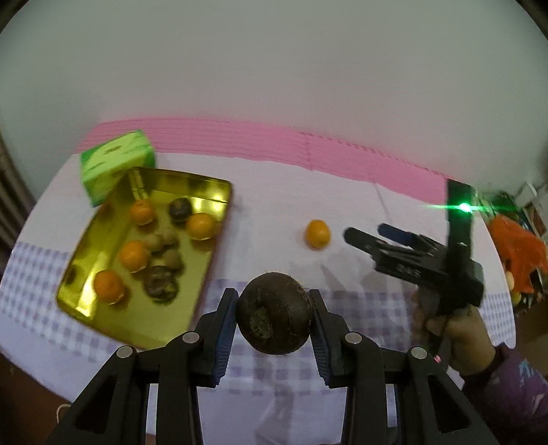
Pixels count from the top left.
how far away is the spot at pixel column 367, row 107 from the camera in this shot
Roughly is fine. Answer in a sentence. -> From the look of it, the spot at pixel column 367, row 107 is 473 mm from the camera.
Say which is nearer to the lens: the spot at pixel column 313, row 191 or the spot at pixel column 359, row 243. Answer in a sentence. -> When the spot at pixel column 313, row 191 and the spot at pixel column 359, row 243 are compared by distance to the camera, the closer is the spot at pixel column 359, row 243.
Which of these two is further from the camera: the spot at pixel column 144, row 194, the spot at pixel column 340, row 108? Answer in a sentence. -> Of the two, the spot at pixel column 144, row 194 and the spot at pixel column 340, row 108, the farther is the spot at pixel column 340, row 108.
Quick one: the spot at pixel column 160, row 337 nearer the lens than the spot at pixel column 323, row 201? Reply YES or NO. -> YES
What is the Euclidean distance between the spot at pixel column 160, row 337 and the spot at pixel column 323, row 201? Roughly is fine. Answer in a sentence. -> Measured in 3D, the distance from the spot at pixel column 160, row 337 to the spot at pixel column 323, row 201 is 319 mm.
